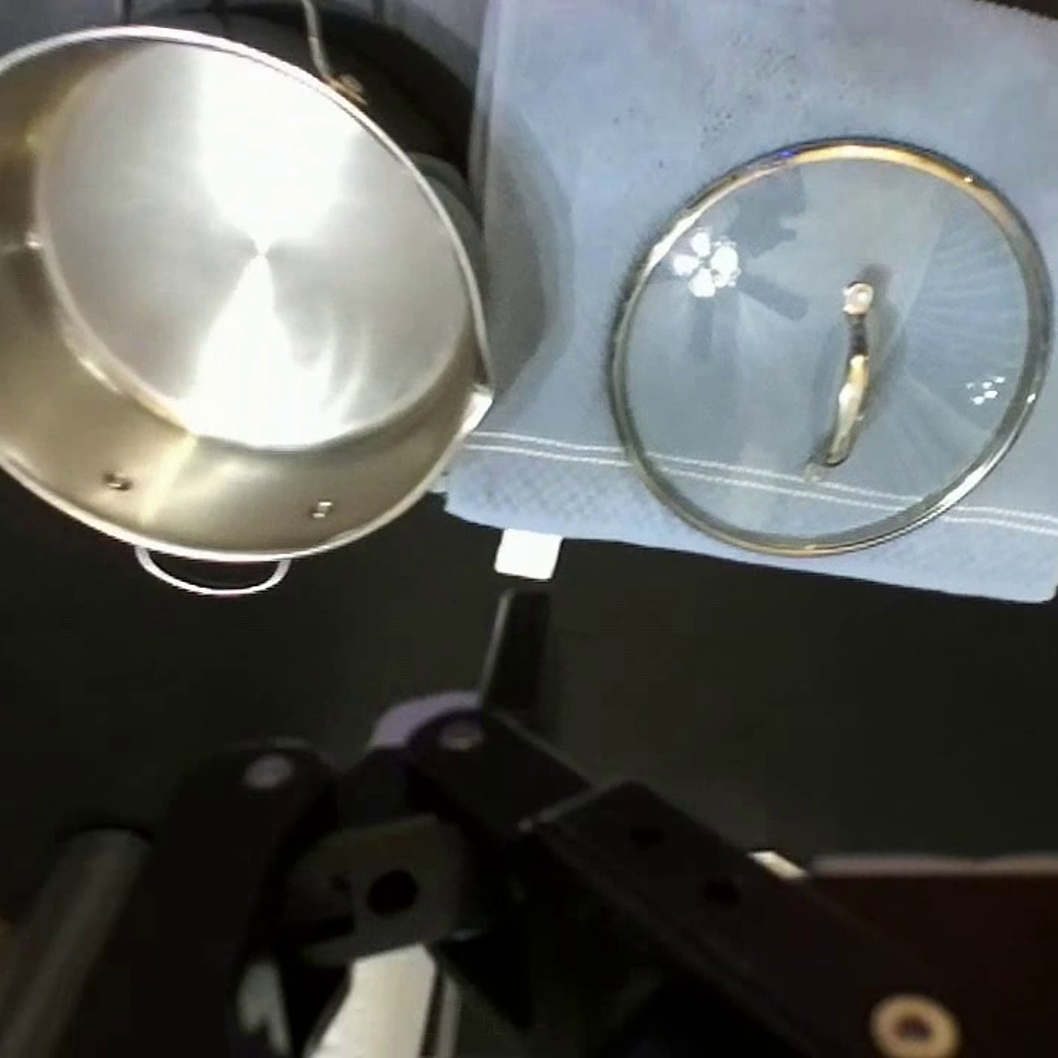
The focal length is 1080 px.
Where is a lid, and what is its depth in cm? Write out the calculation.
Position in the image: (833, 321)
Edges: (612, 348), (1046, 348)
Size in the image = 1046 - 612 = 434 px
Physical size: about 25.3 cm
Depth = focal length * physical size / size in the image = 1080 * 25.3 / 434 = 63.0 cm
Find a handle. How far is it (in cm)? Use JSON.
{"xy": [207, 589], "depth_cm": 67.8}
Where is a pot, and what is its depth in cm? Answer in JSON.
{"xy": [181, 276], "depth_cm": 58.0}
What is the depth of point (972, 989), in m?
0.078
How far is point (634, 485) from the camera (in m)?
0.655
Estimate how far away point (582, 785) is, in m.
0.106
